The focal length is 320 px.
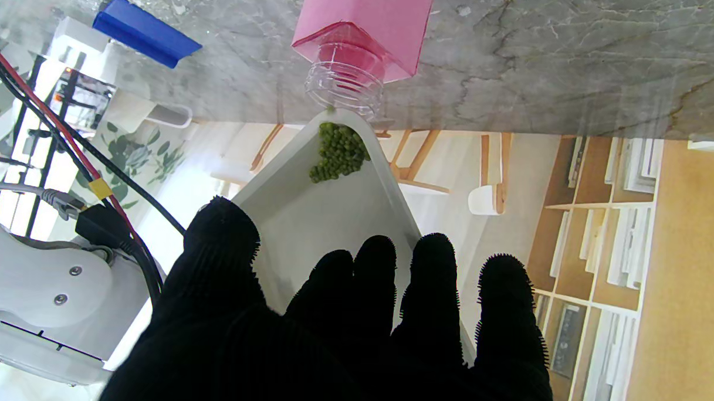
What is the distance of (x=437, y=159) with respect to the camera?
1.768ft

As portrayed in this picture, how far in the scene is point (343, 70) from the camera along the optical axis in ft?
0.574

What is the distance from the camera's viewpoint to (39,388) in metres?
0.842

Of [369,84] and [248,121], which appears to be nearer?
[369,84]

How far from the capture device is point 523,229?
1.375ft

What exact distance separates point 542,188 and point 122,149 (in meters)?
1.188

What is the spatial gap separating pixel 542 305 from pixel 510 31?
11.51 inches

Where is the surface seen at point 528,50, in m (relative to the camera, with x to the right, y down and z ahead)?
(0.160, -0.139, 0.301)

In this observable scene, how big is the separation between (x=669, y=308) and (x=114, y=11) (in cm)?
73.1

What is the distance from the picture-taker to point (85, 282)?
0.746 feet

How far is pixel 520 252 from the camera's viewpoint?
0.408 meters

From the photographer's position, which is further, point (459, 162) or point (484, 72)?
point (459, 162)

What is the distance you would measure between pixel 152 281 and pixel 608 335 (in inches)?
17.17

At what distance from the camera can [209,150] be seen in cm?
89.7

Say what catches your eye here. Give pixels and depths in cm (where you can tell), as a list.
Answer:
- blue scraper (143,30): 45.1 cm
- beans (337,153)
- tray (332,223)

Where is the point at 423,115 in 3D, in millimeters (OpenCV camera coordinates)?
(105, -135, 511)

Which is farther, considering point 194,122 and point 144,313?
point 194,122

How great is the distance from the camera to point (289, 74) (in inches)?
19.34
